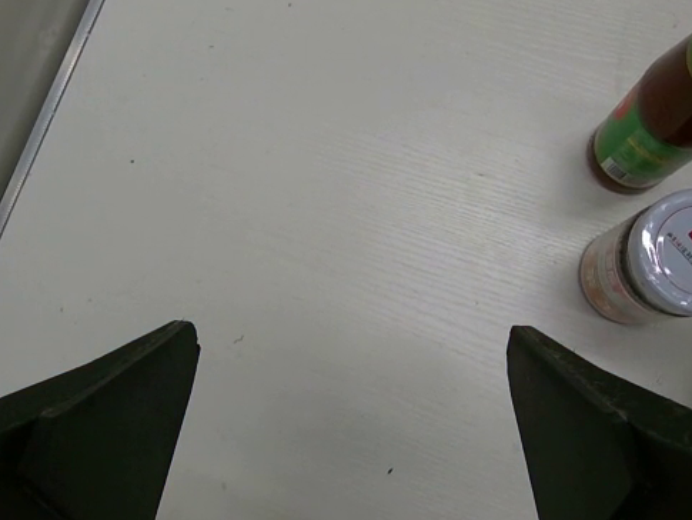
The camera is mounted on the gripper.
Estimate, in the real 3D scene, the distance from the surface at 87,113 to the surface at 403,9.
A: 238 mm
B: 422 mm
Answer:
A
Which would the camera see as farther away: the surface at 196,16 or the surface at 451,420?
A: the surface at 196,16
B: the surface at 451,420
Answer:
A
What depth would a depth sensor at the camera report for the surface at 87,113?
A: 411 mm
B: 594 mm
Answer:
A
